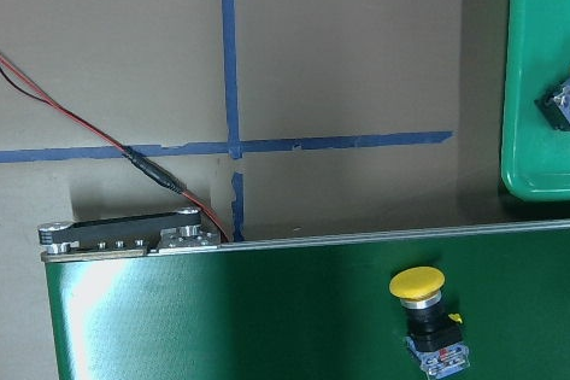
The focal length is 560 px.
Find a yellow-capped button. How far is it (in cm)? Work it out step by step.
Position in the image: (417, 282)
Edge pixels: (389, 283), (442, 283)
Apparent size = 442 - 389 = 53 px
True size ≈ 3.8 cm
Depth = focal length · true size / apparent size = 560 · 3.8 / 53 = 40.2 cm
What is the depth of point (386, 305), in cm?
42.3
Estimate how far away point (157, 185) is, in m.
0.480
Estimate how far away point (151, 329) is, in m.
0.425
